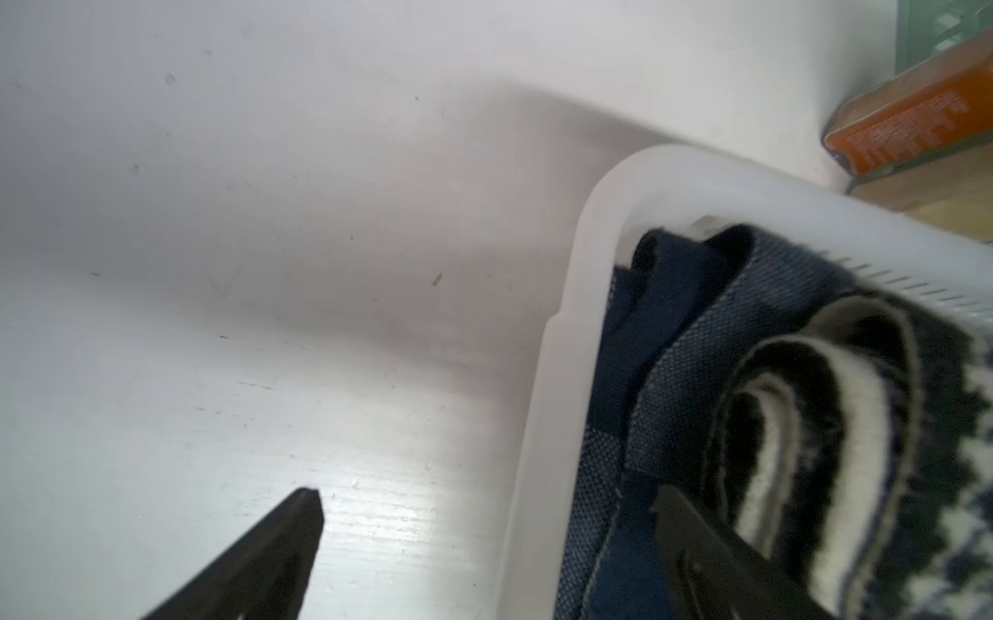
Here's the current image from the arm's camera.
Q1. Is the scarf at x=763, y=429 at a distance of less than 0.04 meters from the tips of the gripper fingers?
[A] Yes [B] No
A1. B

